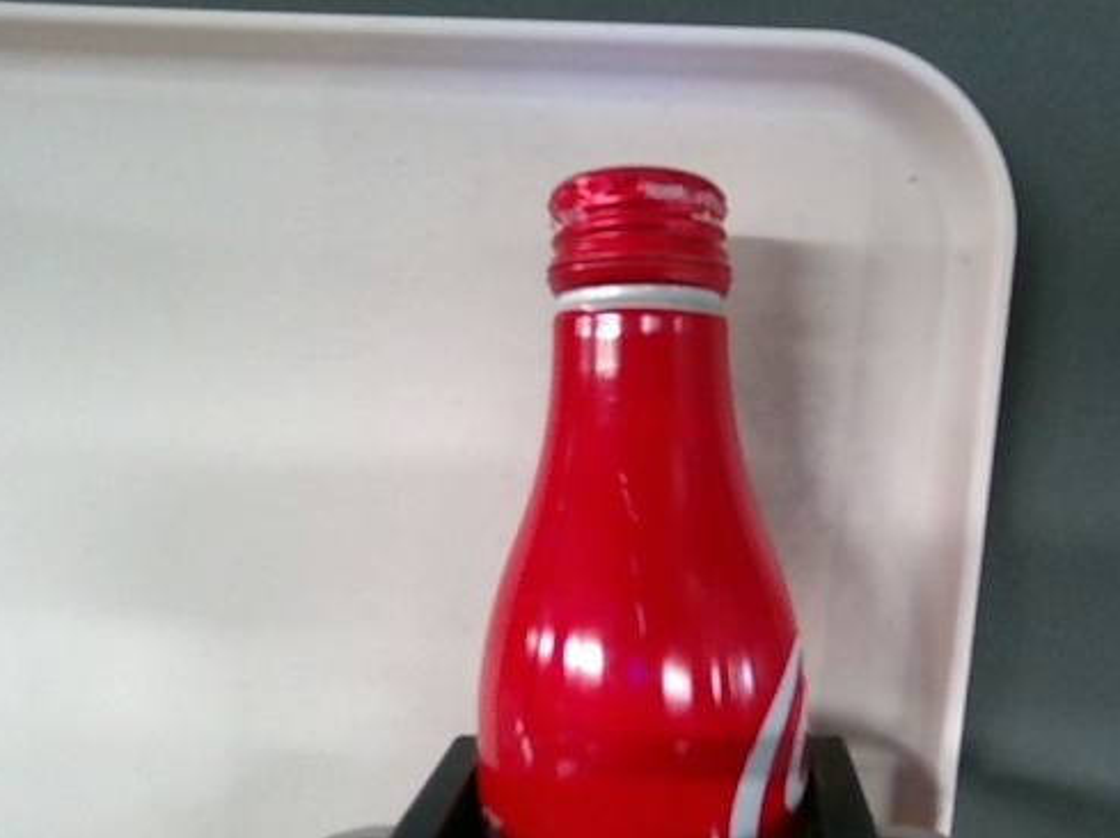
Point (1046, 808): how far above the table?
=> around 0 mm
